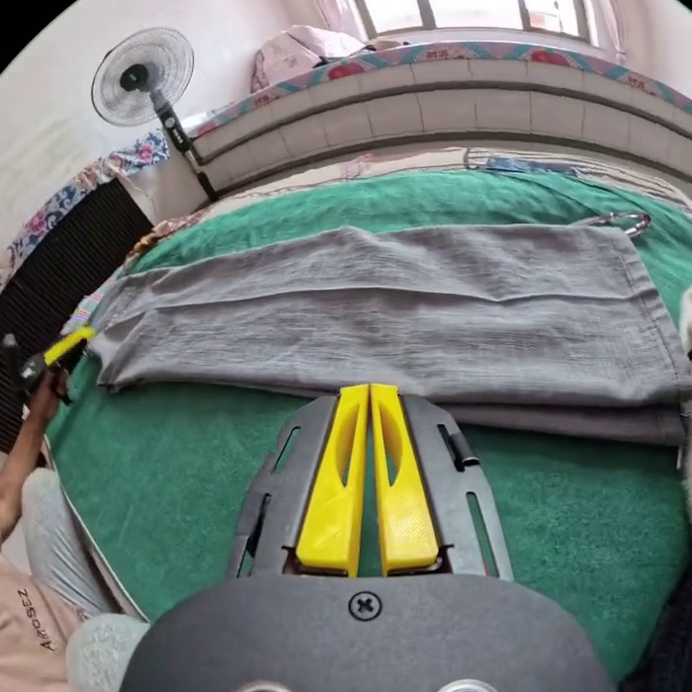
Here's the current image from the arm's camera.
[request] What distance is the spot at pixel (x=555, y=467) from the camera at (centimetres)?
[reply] 16.4
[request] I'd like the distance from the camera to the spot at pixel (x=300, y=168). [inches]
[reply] 58.4
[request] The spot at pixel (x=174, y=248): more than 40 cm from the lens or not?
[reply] Yes.
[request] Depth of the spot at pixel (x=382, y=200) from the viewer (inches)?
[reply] 19.0
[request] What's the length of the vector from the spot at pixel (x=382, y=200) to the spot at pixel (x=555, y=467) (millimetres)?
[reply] 492
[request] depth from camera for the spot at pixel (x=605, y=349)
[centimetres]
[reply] 19.3
